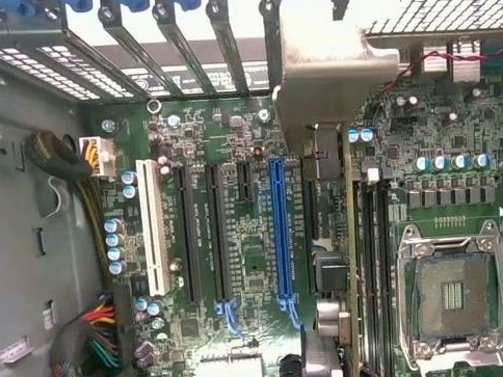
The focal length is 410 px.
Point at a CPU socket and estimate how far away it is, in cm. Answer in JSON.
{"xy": [451, 276], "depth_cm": 28.1}
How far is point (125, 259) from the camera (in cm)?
26.8
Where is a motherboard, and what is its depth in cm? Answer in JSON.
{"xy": [219, 224], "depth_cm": 26.2}
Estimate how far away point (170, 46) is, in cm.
17.7
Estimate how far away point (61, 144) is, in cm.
22.0
